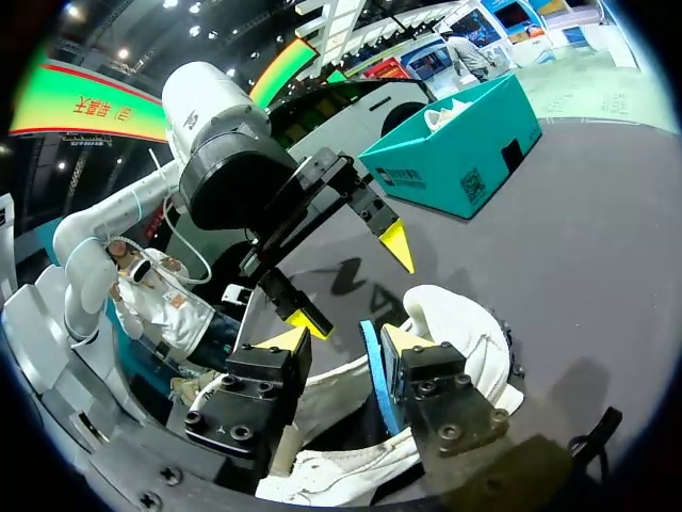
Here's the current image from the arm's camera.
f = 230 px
Find the distance between the surface at <377, 94> and the surface at <366, 143>.
(A) 0.31 meters
(B) 0.66 meters
B
Give me the range from the camera to the surface at <302, 308>.
(A) 0.18 meters
(B) 0.04 meters
(C) 0.08 meters
(D) 0.02 meters
A
Let me know the depth of the surface at <367, 97>.
(A) 2.22 meters
(B) 3.83 meters
A
Find the depth of the surface at <247, 259>.
(A) 0.64 meters
(B) 0.19 meters
(C) 0.11 meters
(D) 0.35 meters
B
Need depth of the surface at <448, 158> from the camera.
(A) 0.47 meters
(B) 0.27 meters
B
depth from camera for the surface at <366, 143>
(A) 4.20 meters
(B) 2.41 meters
(C) 12.76 meters
(D) 7.32 meters
B
